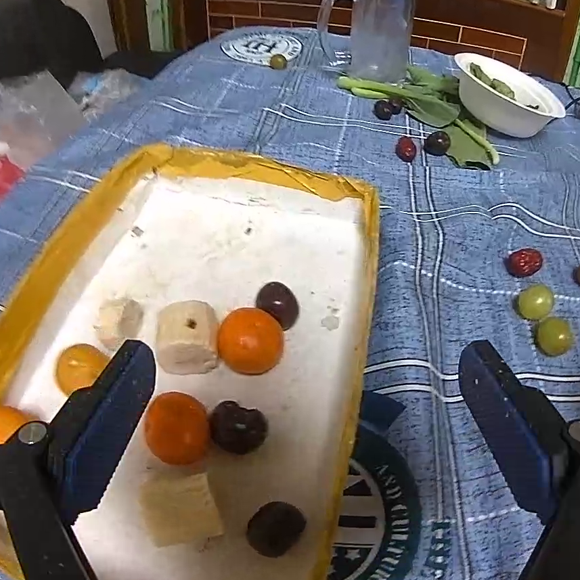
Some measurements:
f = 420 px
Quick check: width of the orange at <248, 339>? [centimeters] 3.4 cm
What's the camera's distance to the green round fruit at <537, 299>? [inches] 9.7 in
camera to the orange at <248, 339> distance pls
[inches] 8.1 in
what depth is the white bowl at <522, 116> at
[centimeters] 40.0 cm
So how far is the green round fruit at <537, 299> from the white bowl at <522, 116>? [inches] 9.6 in
